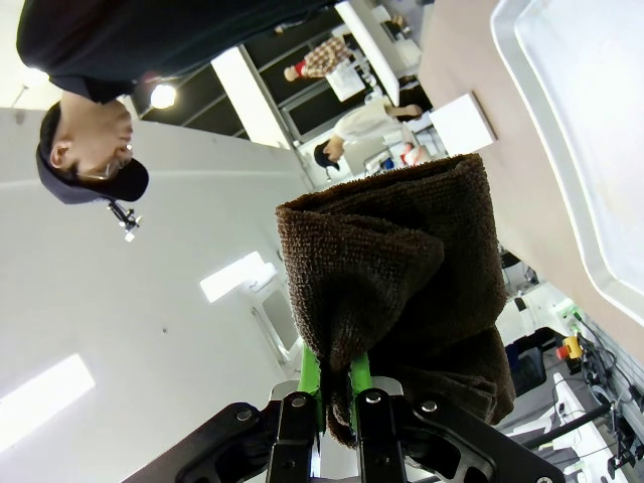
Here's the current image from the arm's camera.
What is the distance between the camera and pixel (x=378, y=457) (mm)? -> It's 78 millimeters away.
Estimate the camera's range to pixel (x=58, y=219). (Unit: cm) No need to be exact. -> Maybe 169 centimeters.
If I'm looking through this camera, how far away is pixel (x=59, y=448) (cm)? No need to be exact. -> I'd say 117 centimeters.
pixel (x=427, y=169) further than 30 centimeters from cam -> No.
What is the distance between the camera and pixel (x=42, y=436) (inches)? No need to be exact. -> 44 inches from the camera.
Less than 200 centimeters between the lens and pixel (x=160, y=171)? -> No.
